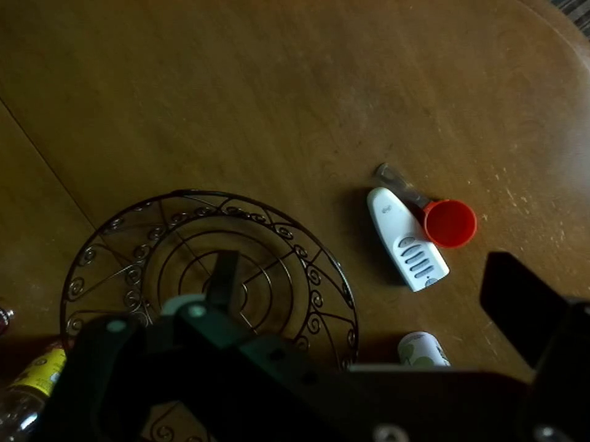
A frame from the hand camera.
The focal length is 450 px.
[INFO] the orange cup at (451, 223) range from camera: 49.3 centimeters
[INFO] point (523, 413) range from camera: 7.6 centimeters
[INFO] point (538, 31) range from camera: 47.4 centimeters
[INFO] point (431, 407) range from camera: 8.7 centimeters
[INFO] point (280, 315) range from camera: 55.7 centimeters
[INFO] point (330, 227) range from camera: 53.4 centimeters
